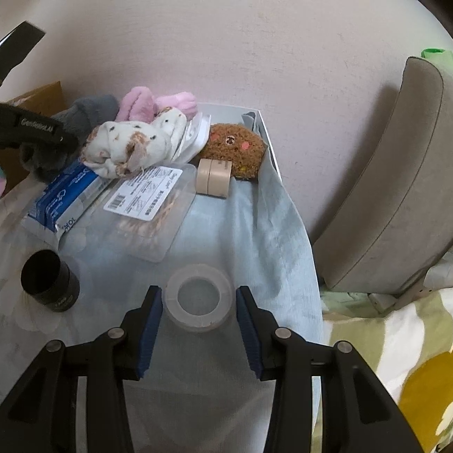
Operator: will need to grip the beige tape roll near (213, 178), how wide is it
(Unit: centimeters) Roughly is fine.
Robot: ~3 cm.
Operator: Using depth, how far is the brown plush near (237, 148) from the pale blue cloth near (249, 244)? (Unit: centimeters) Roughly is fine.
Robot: ~10 cm.
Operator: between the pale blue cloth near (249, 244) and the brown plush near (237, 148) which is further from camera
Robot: The brown plush.
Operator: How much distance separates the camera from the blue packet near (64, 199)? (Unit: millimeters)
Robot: ~161 mm.
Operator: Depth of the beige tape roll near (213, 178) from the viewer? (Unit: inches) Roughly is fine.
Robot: ~7 in.
